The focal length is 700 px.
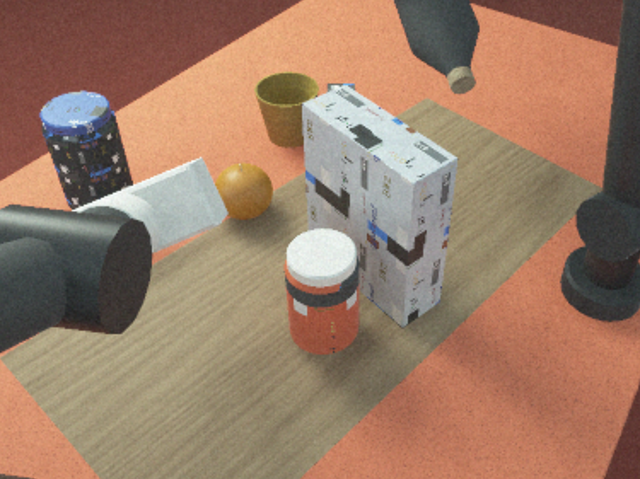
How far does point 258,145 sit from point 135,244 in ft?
1.94

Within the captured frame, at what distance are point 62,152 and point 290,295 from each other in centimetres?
34.5

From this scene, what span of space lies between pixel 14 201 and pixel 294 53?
1.681 feet

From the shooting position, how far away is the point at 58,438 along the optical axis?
2.343 feet

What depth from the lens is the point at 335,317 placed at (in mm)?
719

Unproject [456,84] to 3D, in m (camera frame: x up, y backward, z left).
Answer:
(0.176, -0.774, -0.154)

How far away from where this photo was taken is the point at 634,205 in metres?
0.68

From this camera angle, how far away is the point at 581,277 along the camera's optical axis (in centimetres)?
78.2

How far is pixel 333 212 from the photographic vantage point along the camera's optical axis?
787 millimetres

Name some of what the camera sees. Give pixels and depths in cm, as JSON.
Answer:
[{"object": "jar", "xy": [86, 147], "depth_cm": 85.5}, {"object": "box", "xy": [381, 198], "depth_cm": 69.1}, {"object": "cup", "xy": [285, 118], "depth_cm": 97.8}]

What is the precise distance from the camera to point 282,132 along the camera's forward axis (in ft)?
3.29

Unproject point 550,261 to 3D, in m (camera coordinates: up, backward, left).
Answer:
(-0.029, -0.848, -0.286)

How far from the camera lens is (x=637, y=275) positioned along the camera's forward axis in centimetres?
78.0

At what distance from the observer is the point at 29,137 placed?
2.10 m

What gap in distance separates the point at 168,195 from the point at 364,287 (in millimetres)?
306
